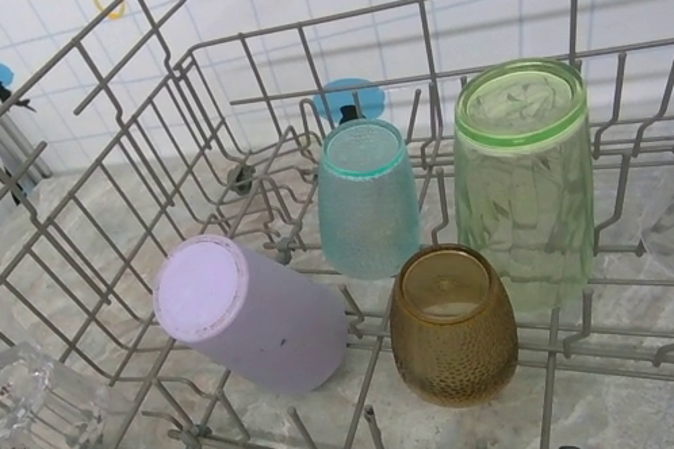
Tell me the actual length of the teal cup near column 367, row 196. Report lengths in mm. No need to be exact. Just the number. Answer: 114
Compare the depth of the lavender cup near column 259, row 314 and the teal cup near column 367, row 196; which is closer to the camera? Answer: lavender cup
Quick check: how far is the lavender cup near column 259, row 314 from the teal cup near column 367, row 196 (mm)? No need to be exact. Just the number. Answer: 112
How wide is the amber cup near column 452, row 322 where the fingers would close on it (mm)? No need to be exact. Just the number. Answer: 65
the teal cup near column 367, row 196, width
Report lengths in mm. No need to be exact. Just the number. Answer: 67
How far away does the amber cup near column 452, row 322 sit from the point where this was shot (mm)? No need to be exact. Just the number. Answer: 259
